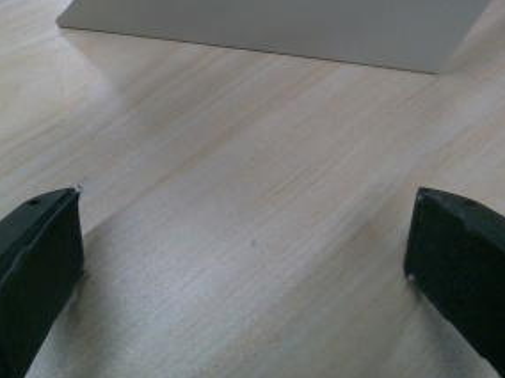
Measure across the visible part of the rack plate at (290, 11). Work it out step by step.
True size ≈ 14.2 cm
Edges: (57, 21), (475, 21)
Apparent size = 475 − 57 = 418 px
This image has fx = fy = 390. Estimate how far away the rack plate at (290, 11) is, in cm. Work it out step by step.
Distance from the camera = focal length × true size ÷ apparent size = 390 × 14.2 ÷ 418 = 13.2 cm
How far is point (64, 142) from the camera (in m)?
0.12
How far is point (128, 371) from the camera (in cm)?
9.2
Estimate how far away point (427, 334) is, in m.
0.10
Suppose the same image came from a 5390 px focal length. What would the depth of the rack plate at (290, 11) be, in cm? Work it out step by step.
Distance from the camera = focal length × true size ÷ apparent size = 5390 × 14.2 ÷ 418 = 183.1 cm
